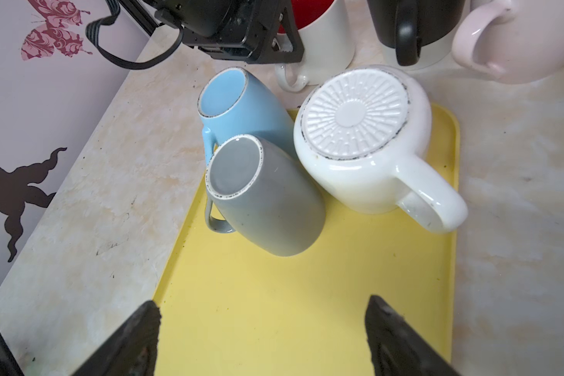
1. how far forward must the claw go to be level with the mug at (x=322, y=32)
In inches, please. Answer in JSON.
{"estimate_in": 9.4}
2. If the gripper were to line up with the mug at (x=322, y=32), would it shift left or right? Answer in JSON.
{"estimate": "right"}
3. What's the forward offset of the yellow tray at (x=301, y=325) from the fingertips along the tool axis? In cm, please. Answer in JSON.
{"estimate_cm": 7.5}
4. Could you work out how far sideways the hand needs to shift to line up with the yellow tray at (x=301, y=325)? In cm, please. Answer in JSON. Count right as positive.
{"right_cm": 3.6}
